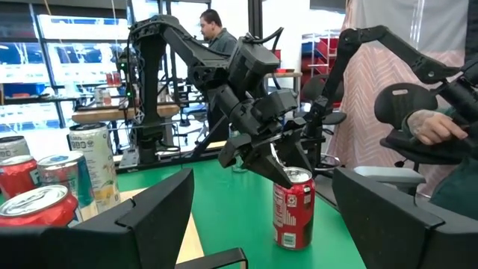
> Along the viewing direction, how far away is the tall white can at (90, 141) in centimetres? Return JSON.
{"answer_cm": 39.0}
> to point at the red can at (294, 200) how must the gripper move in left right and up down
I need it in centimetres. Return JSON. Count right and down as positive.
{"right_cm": 7.1, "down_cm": 16.3}
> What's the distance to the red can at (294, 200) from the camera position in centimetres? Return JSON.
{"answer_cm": 37.0}
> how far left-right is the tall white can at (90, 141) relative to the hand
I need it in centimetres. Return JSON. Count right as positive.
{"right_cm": -25.6}
